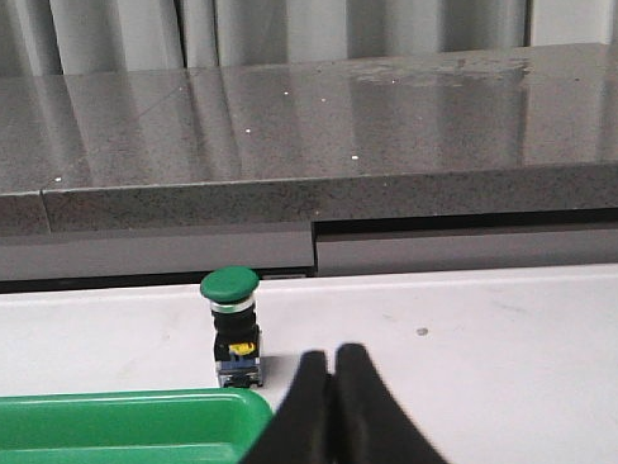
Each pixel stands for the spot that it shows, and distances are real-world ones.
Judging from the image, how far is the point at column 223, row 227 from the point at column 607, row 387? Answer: My estimate is 32.0 centimetres.
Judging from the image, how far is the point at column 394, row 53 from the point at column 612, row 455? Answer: My estimate is 87.7 centimetres.
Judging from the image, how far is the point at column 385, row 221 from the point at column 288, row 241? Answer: My estimate is 8.8 centimetres.
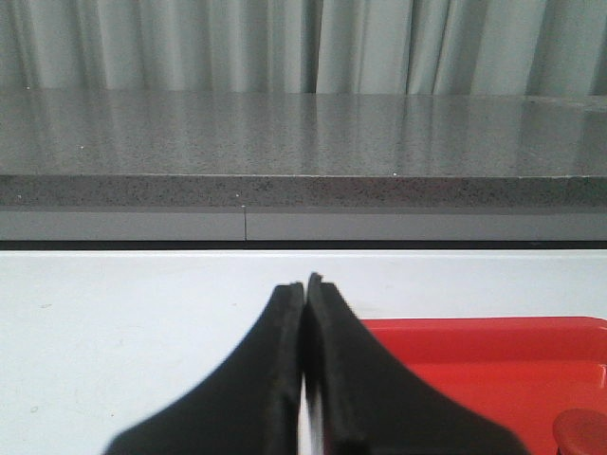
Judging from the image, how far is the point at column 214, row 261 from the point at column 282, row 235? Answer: My estimate is 8.8 centimetres.
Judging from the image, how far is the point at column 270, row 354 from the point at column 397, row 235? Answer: My estimate is 50.8 centimetres.
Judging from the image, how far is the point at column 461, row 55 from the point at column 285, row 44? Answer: My estimate is 41.2 centimetres.
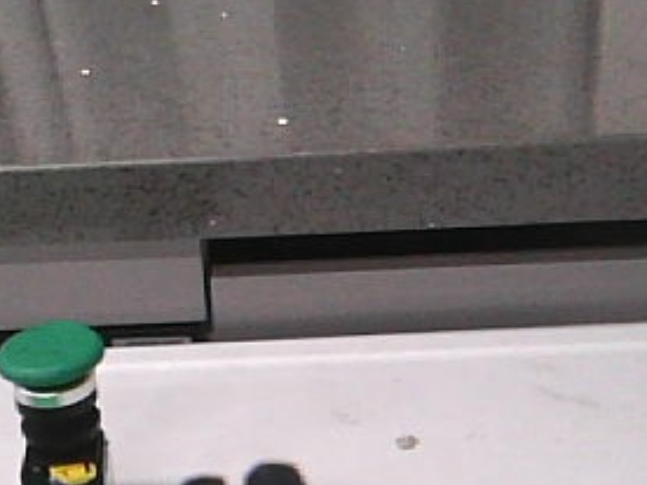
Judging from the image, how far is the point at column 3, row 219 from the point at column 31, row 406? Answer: My estimate is 15.0 centimetres.
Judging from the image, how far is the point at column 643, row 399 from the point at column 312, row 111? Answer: My estimate is 20.6 centimetres.
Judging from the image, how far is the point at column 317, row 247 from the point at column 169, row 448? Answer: My estimate is 13.7 centimetres.
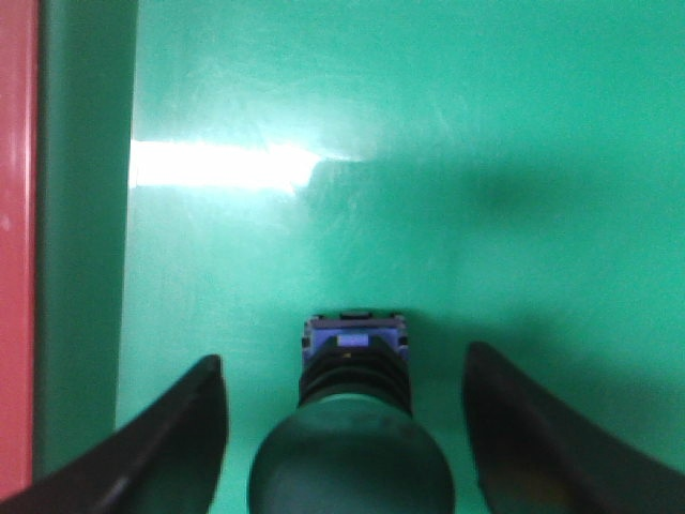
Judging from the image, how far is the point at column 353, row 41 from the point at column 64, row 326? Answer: My estimate is 12.0 centimetres.
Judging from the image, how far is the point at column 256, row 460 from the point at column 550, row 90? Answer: My estimate is 13.5 centimetres.
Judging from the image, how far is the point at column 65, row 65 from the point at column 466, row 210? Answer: My estimate is 12.2 centimetres.
